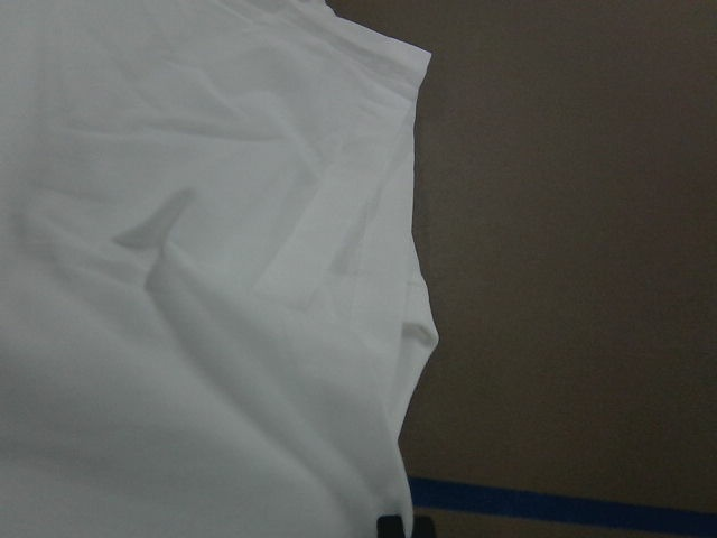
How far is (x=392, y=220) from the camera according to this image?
0.240m

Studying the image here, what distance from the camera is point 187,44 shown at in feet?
0.830

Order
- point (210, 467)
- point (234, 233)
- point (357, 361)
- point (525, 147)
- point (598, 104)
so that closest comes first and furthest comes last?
1. point (210, 467)
2. point (357, 361)
3. point (234, 233)
4. point (525, 147)
5. point (598, 104)

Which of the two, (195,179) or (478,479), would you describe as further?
(195,179)

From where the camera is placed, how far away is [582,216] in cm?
27.7

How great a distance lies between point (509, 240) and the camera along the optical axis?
0.837 ft

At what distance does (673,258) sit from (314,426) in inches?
8.76

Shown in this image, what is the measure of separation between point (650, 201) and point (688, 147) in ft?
0.218

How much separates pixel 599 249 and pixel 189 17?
24.1 cm

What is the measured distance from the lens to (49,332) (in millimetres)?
172

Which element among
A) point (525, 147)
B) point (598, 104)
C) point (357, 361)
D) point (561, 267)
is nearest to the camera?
point (357, 361)

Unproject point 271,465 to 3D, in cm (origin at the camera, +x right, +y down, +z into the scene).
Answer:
(-2.9, 6.5, 16.9)

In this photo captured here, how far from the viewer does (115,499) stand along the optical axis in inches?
6.27

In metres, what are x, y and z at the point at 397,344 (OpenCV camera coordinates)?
(0.015, 0.031, 0.210)

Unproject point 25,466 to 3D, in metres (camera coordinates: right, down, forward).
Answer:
(-0.101, 0.060, 0.156)

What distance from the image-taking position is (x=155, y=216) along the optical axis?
0.206 meters

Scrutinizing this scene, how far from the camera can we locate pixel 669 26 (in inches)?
15.36

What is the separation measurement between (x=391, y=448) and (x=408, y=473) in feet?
0.082

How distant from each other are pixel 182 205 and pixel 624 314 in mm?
213

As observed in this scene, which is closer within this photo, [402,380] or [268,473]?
[268,473]

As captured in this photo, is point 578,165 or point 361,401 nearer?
point 361,401

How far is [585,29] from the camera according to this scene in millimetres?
356

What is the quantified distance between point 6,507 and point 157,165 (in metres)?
0.133
